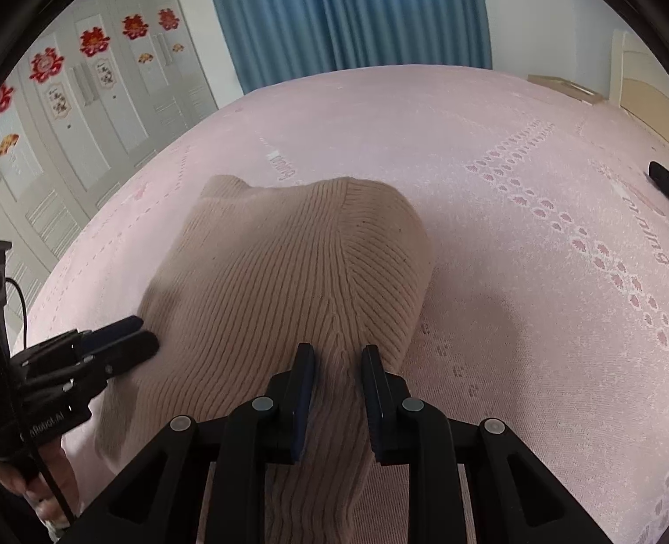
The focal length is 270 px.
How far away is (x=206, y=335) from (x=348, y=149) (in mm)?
294

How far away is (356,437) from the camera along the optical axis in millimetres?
99

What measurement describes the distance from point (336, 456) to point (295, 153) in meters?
0.37

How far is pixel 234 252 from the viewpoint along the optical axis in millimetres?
194

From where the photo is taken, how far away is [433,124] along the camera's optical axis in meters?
0.36

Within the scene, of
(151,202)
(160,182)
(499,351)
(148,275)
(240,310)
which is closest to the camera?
(499,351)

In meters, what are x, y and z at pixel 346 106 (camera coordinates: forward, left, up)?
(0.507, -0.024, 0.359)

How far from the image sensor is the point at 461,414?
112 mm

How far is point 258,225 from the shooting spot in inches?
8.21

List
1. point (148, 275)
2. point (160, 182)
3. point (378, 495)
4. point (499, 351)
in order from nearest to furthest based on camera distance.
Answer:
point (378, 495) → point (499, 351) → point (148, 275) → point (160, 182)

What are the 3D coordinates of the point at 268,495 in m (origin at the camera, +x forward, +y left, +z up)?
(0.086, 0.030, -0.097)

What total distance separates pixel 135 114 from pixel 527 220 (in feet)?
6.29

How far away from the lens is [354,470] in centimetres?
9.1

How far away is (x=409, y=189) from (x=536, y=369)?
194 mm

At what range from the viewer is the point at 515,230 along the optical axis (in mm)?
187

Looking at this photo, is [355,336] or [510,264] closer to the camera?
[355,336]

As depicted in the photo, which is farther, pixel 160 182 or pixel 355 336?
pixel 160 182

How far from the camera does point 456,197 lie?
0.23 metres

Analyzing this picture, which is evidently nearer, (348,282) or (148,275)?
(348,282)

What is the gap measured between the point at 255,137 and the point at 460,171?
1.301 feet

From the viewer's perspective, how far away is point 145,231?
1.087 feet

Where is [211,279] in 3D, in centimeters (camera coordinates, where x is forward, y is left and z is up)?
(18.2, 8.9, -0.4)

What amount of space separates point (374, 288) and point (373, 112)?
0.43m
